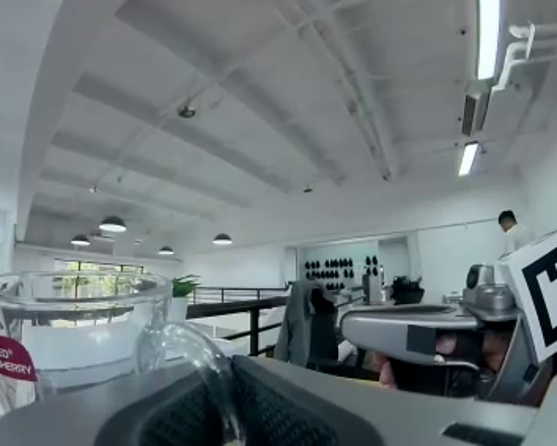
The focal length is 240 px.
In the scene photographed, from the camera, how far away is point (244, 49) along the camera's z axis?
2.682 metres

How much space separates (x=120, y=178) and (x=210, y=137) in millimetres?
2543

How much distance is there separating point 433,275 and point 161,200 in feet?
24.985

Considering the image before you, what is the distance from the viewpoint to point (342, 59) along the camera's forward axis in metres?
2.664

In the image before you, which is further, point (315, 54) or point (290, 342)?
point (315, 54)

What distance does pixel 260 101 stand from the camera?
3.596 meters

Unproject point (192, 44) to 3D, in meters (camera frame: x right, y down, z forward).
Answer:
(-0.953, -2.223, 2.456)

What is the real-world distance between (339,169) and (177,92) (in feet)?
14.252

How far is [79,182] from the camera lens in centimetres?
462.6

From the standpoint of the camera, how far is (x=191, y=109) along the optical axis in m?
2.463

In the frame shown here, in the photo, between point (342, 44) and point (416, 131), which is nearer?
point (342, 44)

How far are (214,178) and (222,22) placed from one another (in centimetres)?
431.4

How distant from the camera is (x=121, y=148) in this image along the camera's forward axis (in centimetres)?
431.8

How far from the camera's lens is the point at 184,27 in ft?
7.281

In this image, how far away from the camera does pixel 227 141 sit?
4.749 metres

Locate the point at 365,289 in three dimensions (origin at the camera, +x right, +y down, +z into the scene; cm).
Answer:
(229.9, 167.4, 603.2)

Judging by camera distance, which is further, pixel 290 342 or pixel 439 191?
pixel 439 191
